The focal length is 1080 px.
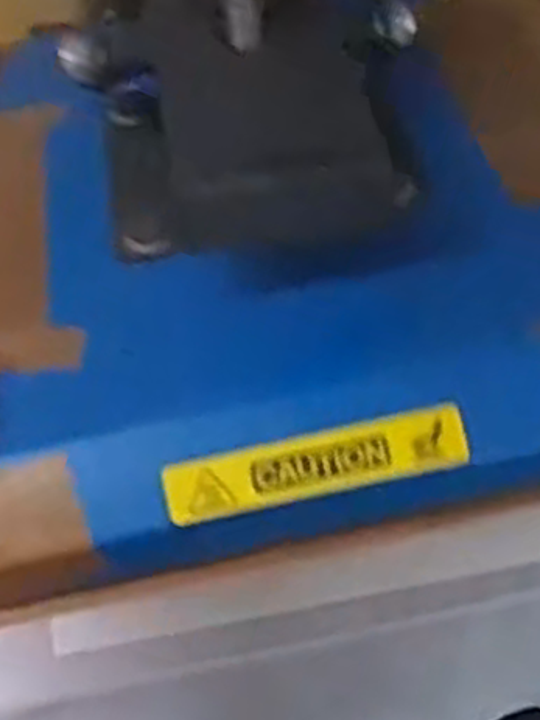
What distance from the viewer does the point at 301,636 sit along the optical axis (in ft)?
1.847

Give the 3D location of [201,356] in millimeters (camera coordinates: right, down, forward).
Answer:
(-27, -1, 441)

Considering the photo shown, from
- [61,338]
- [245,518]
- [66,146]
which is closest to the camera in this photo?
[245,518]

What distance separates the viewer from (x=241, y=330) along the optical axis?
1.472 ft

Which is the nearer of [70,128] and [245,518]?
[245,518]

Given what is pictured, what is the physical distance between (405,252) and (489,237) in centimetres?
3.6

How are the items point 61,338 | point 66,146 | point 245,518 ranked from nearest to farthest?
point 245,518 < point 61,338 < point 66,146

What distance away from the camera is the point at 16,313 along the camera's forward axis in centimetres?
45.0

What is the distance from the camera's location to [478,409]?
409 millimetres

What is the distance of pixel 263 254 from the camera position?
1.537ft

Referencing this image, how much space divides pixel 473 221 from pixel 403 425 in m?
0.109

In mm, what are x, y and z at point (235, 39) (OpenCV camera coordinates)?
(-14, -136, 473)

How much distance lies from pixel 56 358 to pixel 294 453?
0.105 meters

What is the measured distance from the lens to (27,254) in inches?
18.85

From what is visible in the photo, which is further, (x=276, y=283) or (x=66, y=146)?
(x=66, y=146)

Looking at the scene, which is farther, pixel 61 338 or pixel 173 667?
pixel 173 667

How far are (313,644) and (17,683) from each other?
151 millimetres

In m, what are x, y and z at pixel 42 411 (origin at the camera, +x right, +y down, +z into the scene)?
(-0.084, 0.020, 0.414)

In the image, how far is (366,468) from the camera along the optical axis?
0.395m

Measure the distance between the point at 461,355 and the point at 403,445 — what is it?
0.053 metres

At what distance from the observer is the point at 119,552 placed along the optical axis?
396 millimetres

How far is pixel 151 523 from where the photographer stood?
39.7 cm

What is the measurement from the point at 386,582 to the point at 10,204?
258mm
